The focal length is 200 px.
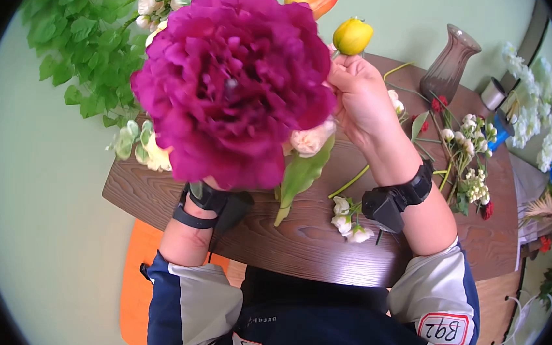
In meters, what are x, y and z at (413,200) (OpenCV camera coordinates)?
(0.154, 0.033, 0.186)

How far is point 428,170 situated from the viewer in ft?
0.576

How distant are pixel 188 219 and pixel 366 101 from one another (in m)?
0.269

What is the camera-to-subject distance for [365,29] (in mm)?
155

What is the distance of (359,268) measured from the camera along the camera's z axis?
279 millimetres

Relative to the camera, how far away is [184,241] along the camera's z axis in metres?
0.269

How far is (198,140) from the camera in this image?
94 mm

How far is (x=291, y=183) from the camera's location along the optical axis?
23.2 cm

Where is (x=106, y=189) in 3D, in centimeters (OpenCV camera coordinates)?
(-48.7, 5.2, 41.7)

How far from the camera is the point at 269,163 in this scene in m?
0.148

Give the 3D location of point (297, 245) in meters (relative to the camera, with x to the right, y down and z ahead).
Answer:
(0.035, 0.118, 0.308)

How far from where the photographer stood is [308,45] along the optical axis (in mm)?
99

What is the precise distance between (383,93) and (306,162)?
10.6 centimetres

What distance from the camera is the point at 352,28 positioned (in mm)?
155
